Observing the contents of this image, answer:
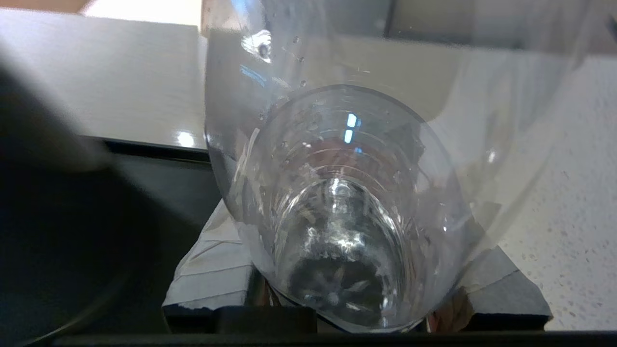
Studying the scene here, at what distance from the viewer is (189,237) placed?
0.786ft

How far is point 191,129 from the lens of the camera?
11.99 inches

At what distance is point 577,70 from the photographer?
355 millimetres

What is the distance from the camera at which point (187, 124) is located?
0.308 m

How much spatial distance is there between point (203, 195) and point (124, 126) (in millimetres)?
124

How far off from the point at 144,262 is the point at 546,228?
0.310m

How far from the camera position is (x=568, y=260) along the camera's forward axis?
0.228 metres

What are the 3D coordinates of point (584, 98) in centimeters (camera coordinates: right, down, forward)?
(29.3, -8.2, 32.7)

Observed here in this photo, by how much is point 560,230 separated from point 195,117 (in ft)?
1.103

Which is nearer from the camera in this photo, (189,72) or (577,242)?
(577,242)

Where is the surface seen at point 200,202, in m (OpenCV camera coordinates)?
(-0.091, 0.023, 0.257)

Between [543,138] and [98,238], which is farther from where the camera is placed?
[543,138]

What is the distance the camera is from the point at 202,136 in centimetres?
29.8

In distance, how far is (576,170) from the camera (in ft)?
0.895

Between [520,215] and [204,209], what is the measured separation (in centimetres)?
25.7

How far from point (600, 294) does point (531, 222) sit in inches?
2.40

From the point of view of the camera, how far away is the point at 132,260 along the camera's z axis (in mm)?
227

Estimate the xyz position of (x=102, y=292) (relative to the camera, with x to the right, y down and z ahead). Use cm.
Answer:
(-14.0, 7.9, 20.7)

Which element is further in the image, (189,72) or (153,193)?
(189,72)

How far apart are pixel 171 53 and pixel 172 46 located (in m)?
0.012

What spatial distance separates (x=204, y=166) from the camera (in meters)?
0.280
